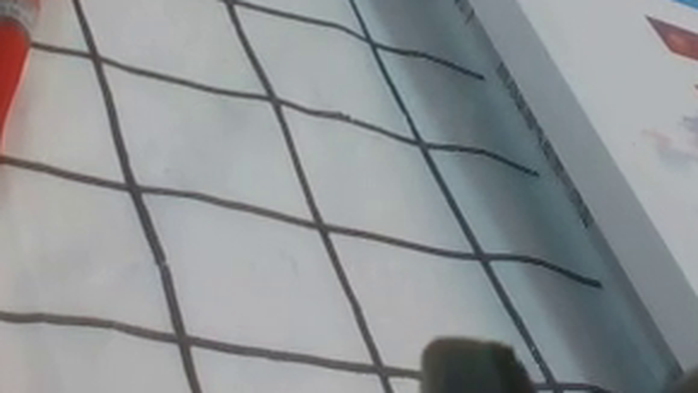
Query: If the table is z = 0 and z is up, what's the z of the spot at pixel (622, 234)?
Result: 0.020 metres
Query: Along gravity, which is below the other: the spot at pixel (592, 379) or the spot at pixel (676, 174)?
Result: The spot at pixel (592, 379)
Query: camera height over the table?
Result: 0.168 metres
